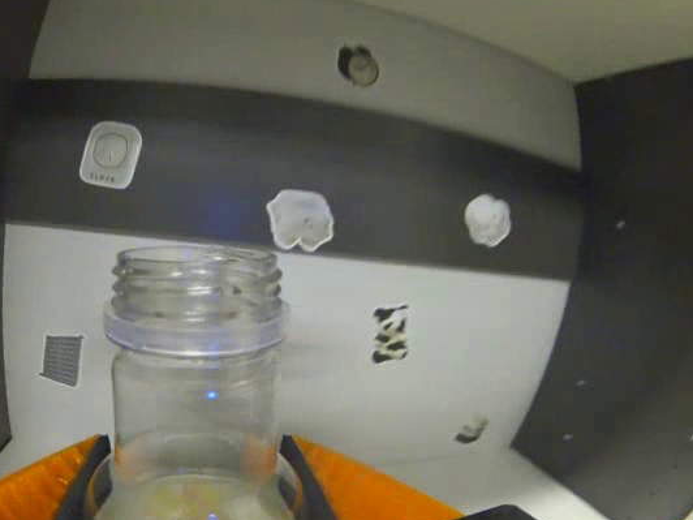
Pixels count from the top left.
<question>I need the depth offset of the surface at (503,349) relative to the surface at (304,408), please. (Unit: centimeters) Reply in plain English.</question>
<answer>Subtracting the depth of the surface at (304,408) from that of the surface at (503,349) gives 5.8 cm.</answer>
<question>How far from the camera would you say the surface at (106,417) is in centimeters? Reply in plain English.</question>
<answer>The camera sees the surface at (106,417) at a depth of 23.9 cm.</answer>
<question>Tell me how far into the scene the surface at (500,464) sits, measured from the camera. (Unit: centimeters) Reply in plain English.</question>
<answer>From the viewpoint of this photo, the surface at (500,464) is 36.1 cm away.</answer>
<question>I want to know how far the surface at (500,464) is from the surface at (418,81). (Unit: centimeters) Reply in plain English.</question>
<answer>As the crow flies, the surface at (500,464) to the surface at (418,81) is 39.8 cm.</answer>
<question>Which of these is closer to the viewer: the surface at (418,81) or the surface at (25,497)? Reply in plain English.</question>
<answer>In the depth comparison of the surface at (418,81) and the surface at (25,497), the closer one is the surface at (25,497).</answer>
<question>Quick check: how far is the surface at (304,408) from the surface at (503,349) in centimeters? Reply in plain English.</question>
<answer>The distance from the surface at (304,408) to the surface at (503,349) is 18.3 cm.</answer>
<question>how far away is the surface at (64,153) from the camera in this shot
(Unit: centimeters) Reply in plain English.</question>
<answer>The camera is separated from the surface at (64,153) by 21.2 cm.</answer>
<question>Based on this photo, what's the distance between the surface at (106,417) and the surface at (25,497) in centimeters? Reply in plain English.</question>
<answer>A straight line from the surface at (106,417) to the surface at (25,497) would be 19.3 cm long.</answer>
